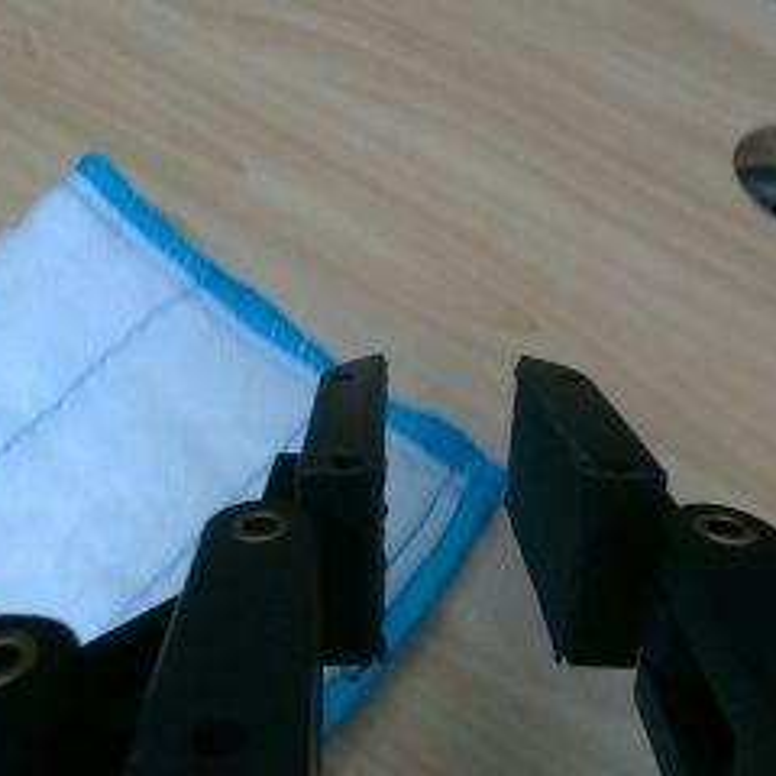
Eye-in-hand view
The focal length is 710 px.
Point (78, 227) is 2.0 centimeters above the table.
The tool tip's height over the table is 4.9 centimeters.
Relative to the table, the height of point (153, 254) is 1.5 centimeters.
